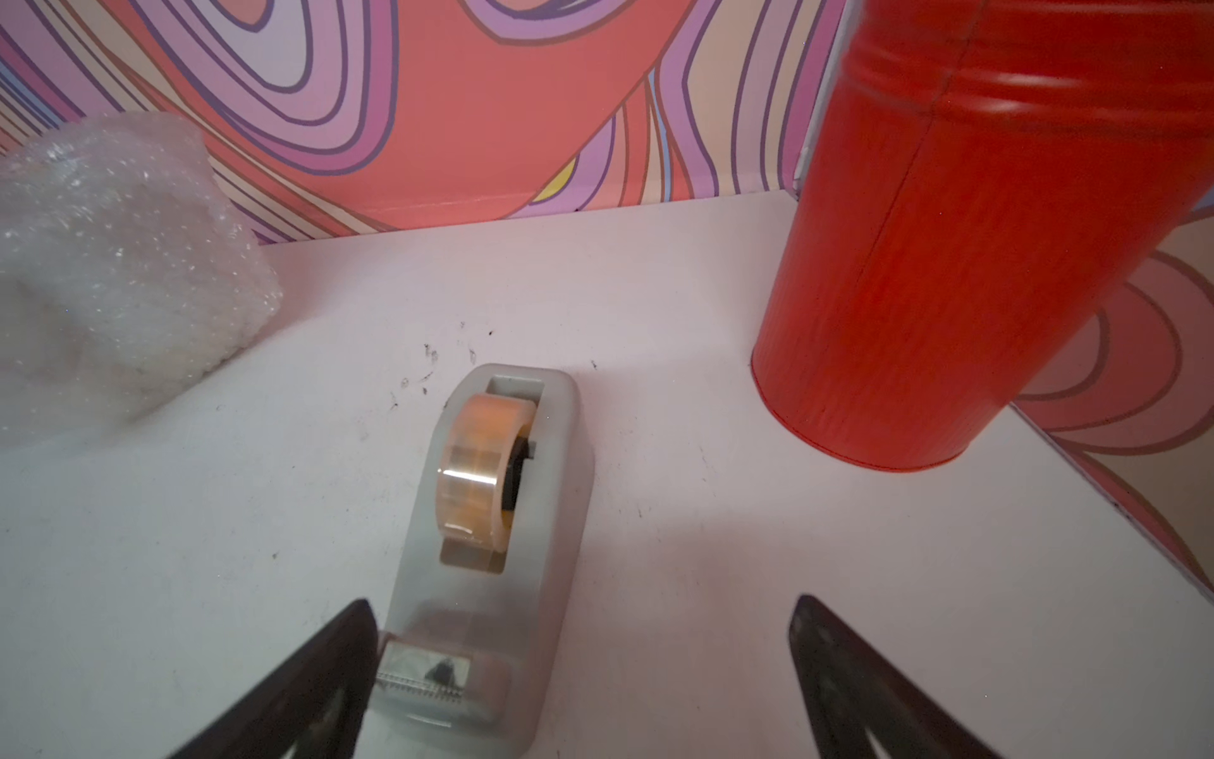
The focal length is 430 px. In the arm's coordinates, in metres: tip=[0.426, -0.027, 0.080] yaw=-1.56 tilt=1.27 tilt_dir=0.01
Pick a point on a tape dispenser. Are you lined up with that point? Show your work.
Tape dispenser: at (500, 558)
Where the gripper would land, going straight down: (595, 700)
Error right in the picture ≈ -0.032 m
Error up in the picture ≈ 0.029 m
Picture right, in the arm's axes = (cos(yaw), sin(yaw)) = (cos(-1.56), sin(-1.56)) = (0.011, -1.000)
Picture up, in the arm's axes = (-sin(yaw), cos(yaw)) = (1.000, 0.011)
Move = error right × picture right + error up × picture up = -0.032 × (0.011, -1.000) + 0.029 × (1.000, 0.011) = (0.029, 0.032) m
New position = tip + move = (0.426, -0.027) + (0.029, 0.032) = (0.455, 0.005) m
Distance to move = √(0.029² + 0.032²) = 0.043 m
Lined up (within 0.02 m)? 0.043 ≥ 0.02, so no
